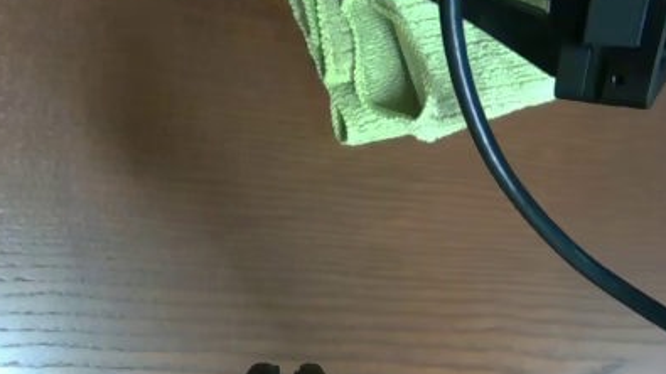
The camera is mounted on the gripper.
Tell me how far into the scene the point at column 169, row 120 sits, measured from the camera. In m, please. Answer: Its depth is about 0.230m.
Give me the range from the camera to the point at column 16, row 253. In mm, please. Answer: 206mm or so.
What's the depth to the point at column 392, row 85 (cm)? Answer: Somewhere near 23.6cm.
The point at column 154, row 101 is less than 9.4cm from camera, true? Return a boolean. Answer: False
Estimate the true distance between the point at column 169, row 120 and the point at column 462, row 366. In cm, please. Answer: Looks like 20.3cm.
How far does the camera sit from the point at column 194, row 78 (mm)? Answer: 233mm.
